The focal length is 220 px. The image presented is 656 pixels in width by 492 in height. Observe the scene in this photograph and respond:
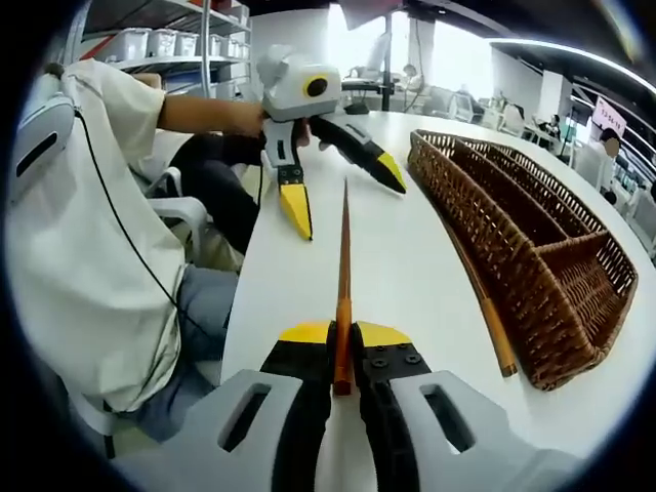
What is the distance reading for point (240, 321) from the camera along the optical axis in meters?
0.122

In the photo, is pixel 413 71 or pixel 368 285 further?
pixel 413 71

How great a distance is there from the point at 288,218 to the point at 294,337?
13.6 cm

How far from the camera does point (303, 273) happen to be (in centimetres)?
15.7

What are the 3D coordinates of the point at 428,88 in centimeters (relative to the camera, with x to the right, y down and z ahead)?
(123.1, -194.9, 236.8)

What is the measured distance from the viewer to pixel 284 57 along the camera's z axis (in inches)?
5.90

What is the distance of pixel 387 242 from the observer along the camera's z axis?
0.184 metres

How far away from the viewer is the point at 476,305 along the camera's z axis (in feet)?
0.429

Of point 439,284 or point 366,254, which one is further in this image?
point 366,254

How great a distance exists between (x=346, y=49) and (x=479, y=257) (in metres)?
3.475

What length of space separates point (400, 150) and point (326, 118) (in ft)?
0.665

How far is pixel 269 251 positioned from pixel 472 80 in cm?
412.0

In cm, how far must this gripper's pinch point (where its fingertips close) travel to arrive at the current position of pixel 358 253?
5.8

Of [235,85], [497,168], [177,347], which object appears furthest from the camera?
[235,85]

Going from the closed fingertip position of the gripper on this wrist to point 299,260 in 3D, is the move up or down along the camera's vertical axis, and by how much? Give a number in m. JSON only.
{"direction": "up", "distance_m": 0.031}

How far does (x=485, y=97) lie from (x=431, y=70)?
109.2cm

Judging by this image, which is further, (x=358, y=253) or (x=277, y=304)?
(x=358, y=253)

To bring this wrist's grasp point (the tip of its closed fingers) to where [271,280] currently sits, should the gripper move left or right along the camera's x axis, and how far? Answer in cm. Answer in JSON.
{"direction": "left", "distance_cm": 6.1}

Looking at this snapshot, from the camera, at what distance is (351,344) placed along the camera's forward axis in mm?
109

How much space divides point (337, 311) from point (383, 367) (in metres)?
0.063

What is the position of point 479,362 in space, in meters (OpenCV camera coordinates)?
(0.088, 0.084, 0.097)

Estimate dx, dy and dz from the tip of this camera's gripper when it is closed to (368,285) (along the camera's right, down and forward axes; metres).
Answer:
(0.009, -0.016, 0.022)

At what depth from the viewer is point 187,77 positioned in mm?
1403

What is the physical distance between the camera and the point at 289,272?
15.7 cm

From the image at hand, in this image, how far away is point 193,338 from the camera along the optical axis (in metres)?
0.284

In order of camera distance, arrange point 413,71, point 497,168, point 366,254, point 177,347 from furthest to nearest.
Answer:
point 413,71, point 177,347, point 497,168, point 366,254

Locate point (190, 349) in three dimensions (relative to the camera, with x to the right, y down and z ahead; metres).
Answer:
(-0.270, 0.216, 0.278)
